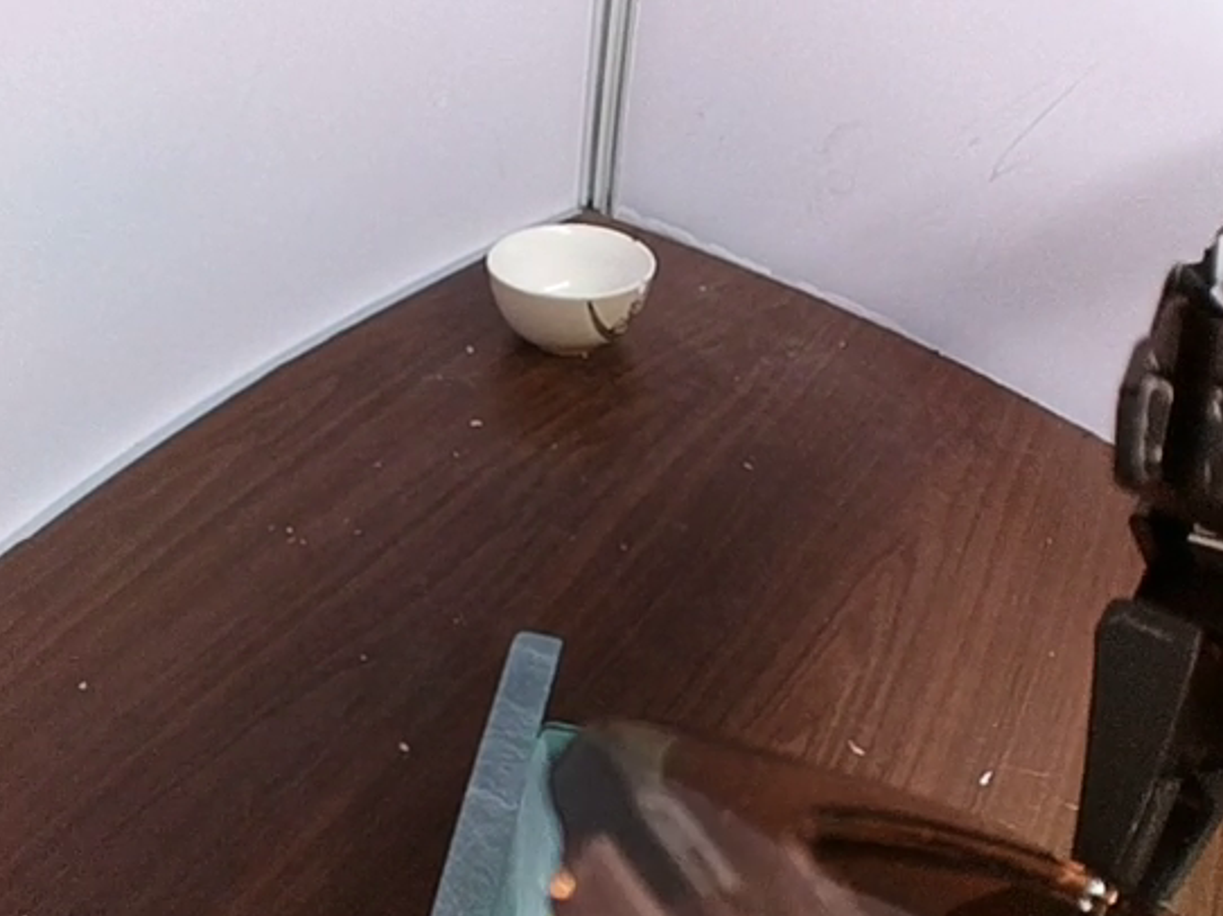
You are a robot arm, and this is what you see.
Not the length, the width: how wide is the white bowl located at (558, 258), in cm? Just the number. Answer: 10.3
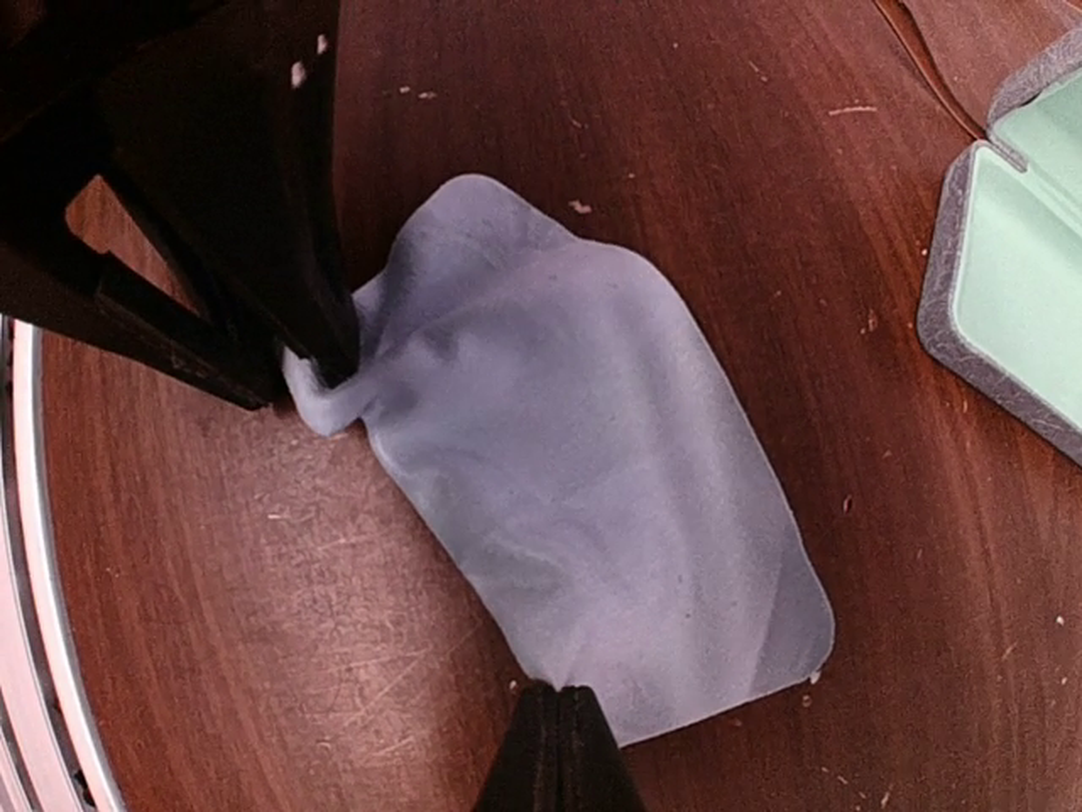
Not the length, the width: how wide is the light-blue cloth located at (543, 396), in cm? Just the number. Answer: 7.0
